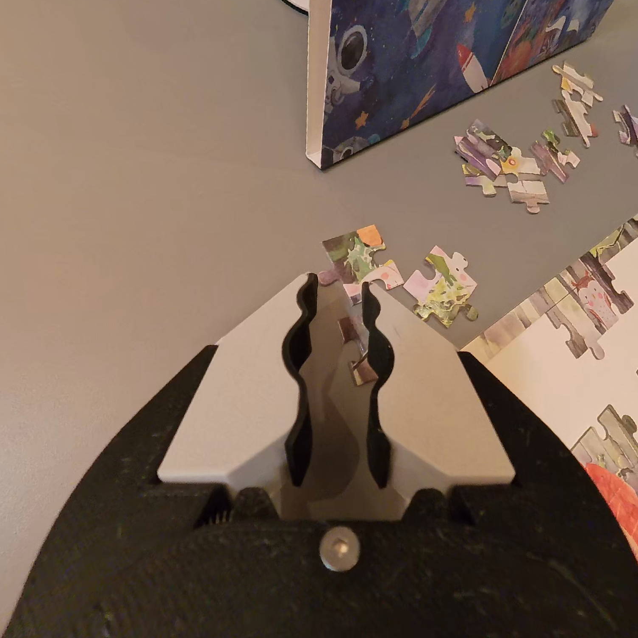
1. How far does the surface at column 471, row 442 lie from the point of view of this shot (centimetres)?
7
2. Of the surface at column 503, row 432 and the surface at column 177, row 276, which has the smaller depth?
surface at column 503, row 432
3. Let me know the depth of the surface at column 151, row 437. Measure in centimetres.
7
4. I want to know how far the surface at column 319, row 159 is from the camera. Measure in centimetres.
17
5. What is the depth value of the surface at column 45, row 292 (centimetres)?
13
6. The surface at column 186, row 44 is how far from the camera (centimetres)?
18
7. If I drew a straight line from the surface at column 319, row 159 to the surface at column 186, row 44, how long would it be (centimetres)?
9
